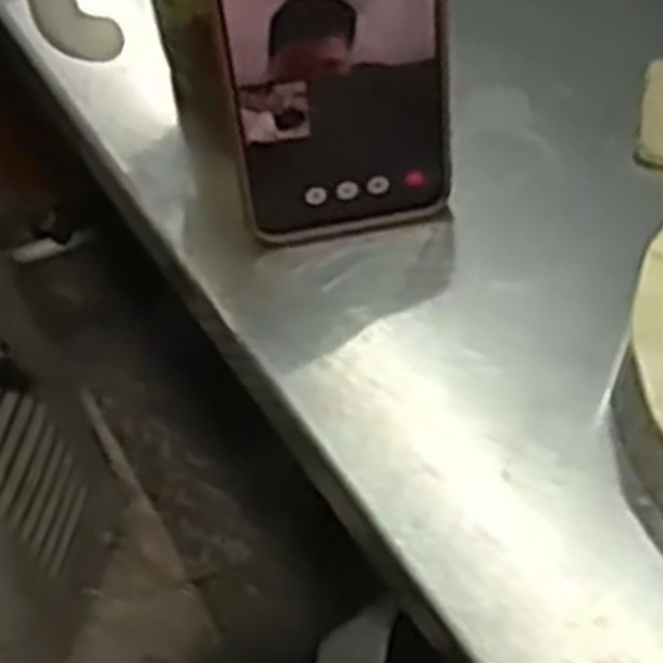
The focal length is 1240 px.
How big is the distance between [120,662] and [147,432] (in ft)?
0.749

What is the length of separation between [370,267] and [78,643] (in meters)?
0.705

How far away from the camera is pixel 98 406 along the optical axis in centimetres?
120.7

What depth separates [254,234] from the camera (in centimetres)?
46.3

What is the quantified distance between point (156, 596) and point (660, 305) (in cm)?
77.7

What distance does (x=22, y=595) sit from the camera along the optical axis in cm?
94.4

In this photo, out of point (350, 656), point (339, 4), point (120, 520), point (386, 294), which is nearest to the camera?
point (339, 4)

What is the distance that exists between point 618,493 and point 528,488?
0.030 metres

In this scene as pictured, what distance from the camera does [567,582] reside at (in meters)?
0.408

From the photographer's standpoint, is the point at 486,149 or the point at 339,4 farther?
the point at 486,149

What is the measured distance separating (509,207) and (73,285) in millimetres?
841

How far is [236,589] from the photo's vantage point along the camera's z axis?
1.122 meters

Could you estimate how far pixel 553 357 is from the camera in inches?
17.66

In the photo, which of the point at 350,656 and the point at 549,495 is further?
the point at 350,656

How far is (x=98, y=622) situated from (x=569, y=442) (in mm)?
733

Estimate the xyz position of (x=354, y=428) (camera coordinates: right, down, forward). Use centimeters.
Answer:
(0.8, 3.4, 43.6)

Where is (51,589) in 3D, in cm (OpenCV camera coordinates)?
(-22.1, 20.3, 98.5)

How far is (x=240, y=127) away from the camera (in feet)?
1.404

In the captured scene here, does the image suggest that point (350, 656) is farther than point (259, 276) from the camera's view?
Yes

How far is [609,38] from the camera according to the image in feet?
1.664

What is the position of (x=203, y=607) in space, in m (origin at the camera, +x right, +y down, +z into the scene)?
(-0.113, 0.244, 1.107)

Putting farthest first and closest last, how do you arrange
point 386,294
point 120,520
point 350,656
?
point 120,520
point 350,656
point 386,294

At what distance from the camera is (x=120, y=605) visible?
1087 mm
